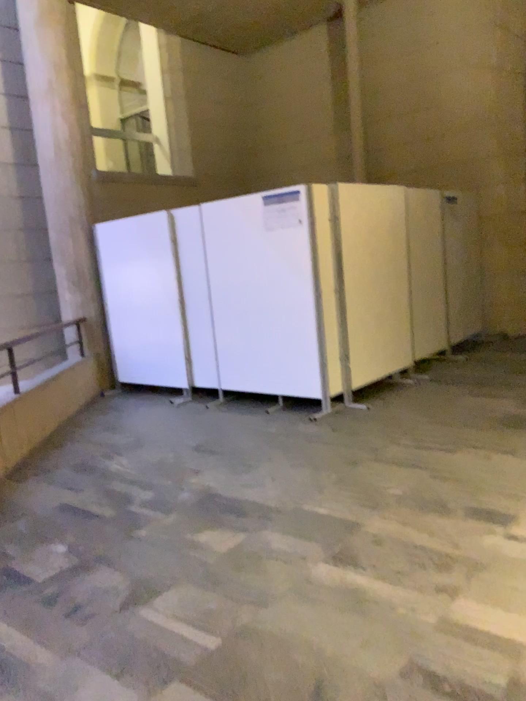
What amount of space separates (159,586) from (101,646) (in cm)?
43

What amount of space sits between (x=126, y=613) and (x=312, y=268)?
3140 millimetres

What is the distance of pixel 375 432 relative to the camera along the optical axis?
178 inches

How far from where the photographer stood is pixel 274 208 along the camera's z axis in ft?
16.4

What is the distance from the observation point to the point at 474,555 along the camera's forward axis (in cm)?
259

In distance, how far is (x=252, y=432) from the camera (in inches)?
189

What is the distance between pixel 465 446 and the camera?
4.02 m

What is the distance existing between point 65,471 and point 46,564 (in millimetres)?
1406

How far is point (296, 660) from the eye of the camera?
201cm

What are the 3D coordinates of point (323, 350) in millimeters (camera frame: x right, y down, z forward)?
(518, 65, 4926)

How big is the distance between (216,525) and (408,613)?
4.05 feet

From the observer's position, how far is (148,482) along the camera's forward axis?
391cm

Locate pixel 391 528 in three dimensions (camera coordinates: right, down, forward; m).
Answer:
(0.65, 0.93, 2.91)

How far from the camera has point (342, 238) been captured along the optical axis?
4.93 meters

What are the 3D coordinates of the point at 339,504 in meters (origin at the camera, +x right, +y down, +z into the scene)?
(0.44, 0.90, 3.27)

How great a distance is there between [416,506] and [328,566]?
2.53 feet

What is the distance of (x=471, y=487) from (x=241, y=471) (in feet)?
4.83

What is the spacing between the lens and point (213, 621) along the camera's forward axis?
228 centimetres
